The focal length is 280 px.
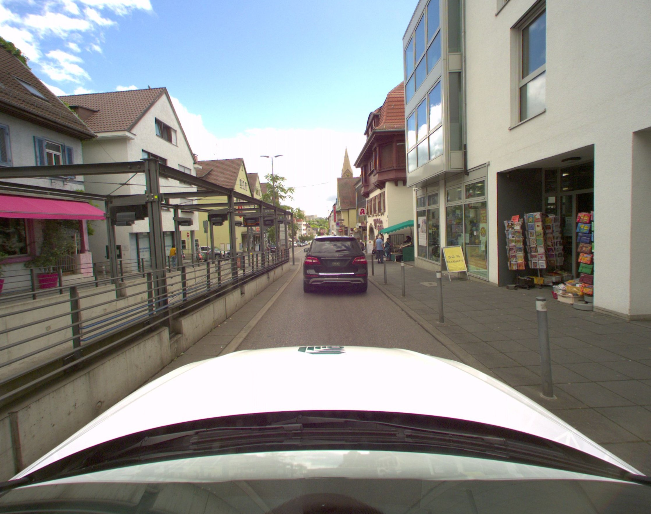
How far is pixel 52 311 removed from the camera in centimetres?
503

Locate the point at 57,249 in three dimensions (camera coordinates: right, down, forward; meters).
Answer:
(-11.25, -0.33, 11.52)

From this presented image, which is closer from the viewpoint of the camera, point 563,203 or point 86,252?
point 563,203

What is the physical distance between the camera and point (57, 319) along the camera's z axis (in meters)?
5.12

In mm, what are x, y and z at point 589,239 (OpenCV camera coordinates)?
(4853, -334, 5312)

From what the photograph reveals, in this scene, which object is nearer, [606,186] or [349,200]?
[606,186]

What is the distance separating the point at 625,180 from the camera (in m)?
4.53

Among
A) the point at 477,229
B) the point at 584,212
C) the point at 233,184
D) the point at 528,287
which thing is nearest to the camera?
the point at 584,212

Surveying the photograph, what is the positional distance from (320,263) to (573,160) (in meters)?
6.39

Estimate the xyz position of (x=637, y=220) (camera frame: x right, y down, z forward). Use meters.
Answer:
(4.92, -0.57, 4.56)

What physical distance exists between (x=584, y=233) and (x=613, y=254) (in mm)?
762

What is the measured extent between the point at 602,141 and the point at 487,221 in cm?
348

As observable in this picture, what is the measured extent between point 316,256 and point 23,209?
36.8 feet

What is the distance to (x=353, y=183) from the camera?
58733 millimetres

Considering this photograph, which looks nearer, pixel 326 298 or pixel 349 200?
pixel 326 298

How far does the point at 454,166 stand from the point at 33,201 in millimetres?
16159

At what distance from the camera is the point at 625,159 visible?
4510mm

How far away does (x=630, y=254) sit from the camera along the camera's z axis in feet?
15.1

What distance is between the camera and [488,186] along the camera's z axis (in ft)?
26.3

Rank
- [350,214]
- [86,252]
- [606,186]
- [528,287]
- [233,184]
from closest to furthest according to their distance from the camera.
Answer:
[606,186], [528,287], [86,252], [233,184], [350,214]

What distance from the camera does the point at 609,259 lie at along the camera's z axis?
4.92 m

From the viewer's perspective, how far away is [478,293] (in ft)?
23.9

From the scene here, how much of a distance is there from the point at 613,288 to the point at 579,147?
2.56 meters
